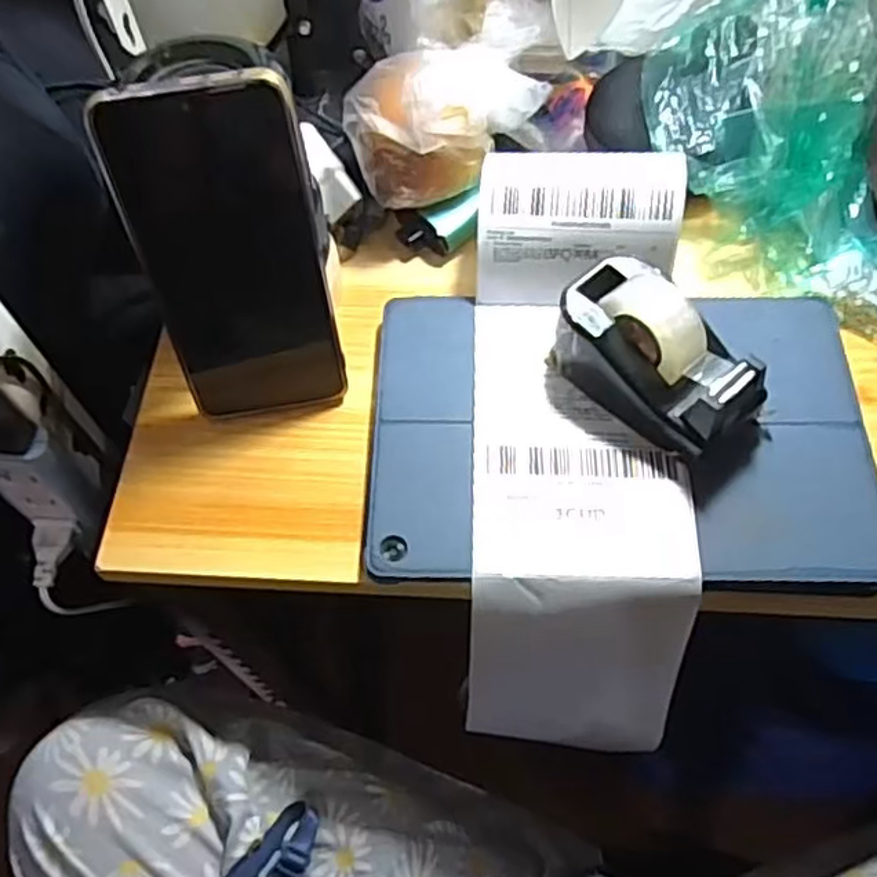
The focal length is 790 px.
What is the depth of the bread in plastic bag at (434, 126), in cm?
43.4
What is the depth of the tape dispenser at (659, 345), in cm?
37.8
